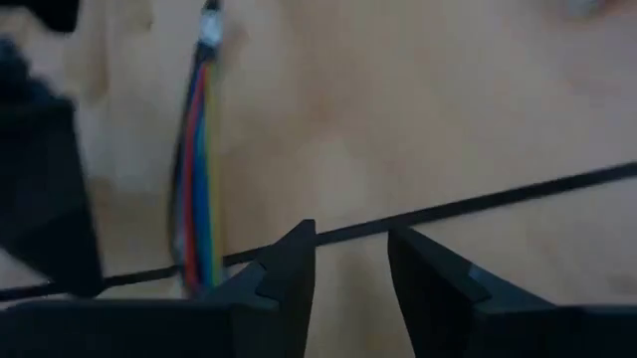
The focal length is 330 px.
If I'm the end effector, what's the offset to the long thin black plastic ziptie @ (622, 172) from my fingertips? 9.1 cm to the right, 2.0 cm up and 0.6 cm forward
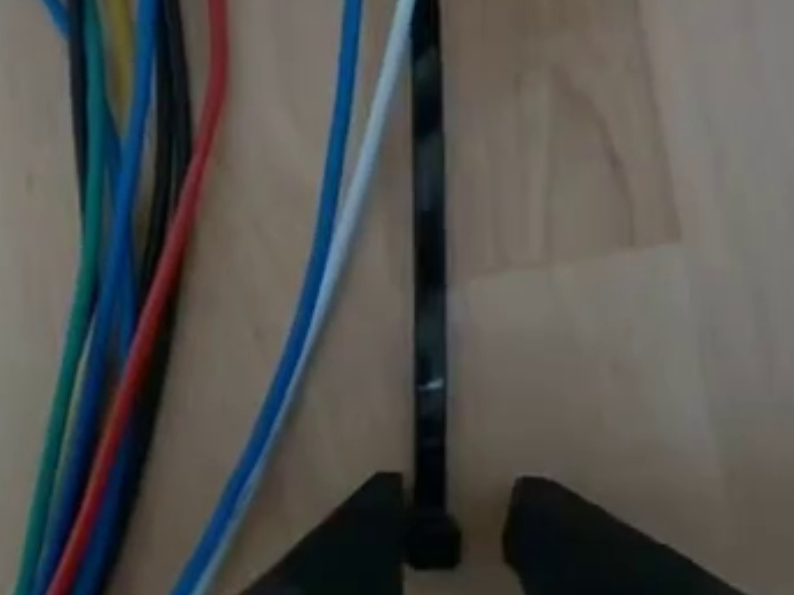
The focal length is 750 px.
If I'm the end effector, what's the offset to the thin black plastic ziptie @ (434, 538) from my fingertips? 0.6 cm to the left, 0.0 cm down and 0.8 cm back
